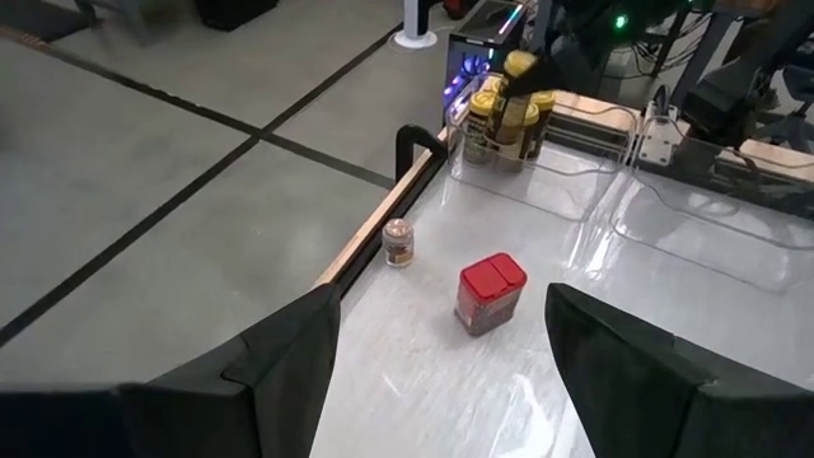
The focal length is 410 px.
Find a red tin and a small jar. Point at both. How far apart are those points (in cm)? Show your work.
Red tin: pixel (490, 291), depth ≈ 43.4 cm
Small jar: pixel (398, 242), depth ≈ 52.3 cm
Difference in the image plane ≈ 11.1 cm
Depth difference = 52.3 - 43.4 = 8.9 cm
Total distance = √(difference in the image plane² + depth difference²) = √(11.1² + 8.9²) = 14.2 cm
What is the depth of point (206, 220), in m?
1.783
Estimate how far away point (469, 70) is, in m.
1.887
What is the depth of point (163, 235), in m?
1.728
